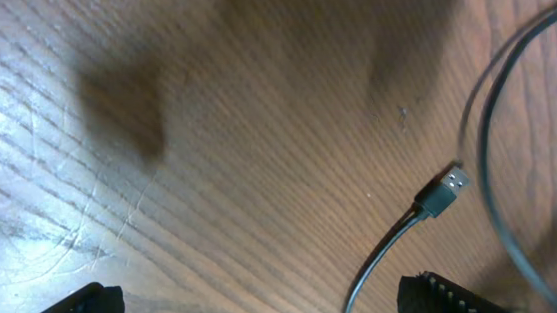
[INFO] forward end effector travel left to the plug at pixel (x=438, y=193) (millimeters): 95
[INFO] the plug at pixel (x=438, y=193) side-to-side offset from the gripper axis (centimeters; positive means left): -10.9
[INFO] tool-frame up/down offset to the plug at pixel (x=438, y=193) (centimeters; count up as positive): -2.0
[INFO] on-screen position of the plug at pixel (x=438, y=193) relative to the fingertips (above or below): above
